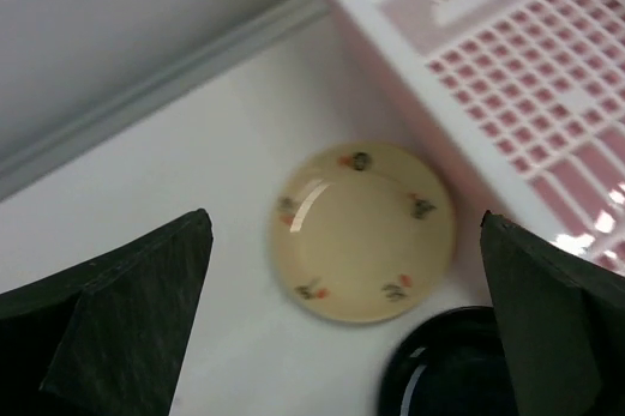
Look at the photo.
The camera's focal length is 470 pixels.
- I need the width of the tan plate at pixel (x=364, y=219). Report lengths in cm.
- Looks like 14.9 cm.
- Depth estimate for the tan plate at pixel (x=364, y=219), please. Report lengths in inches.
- The tan plate at pixel (x=364, y=219) sits about 15.6 in away.
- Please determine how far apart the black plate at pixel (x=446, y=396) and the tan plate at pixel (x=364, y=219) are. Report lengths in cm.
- I get 14.7 cm.
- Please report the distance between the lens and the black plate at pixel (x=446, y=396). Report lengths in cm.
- It's 33.6 cm away.
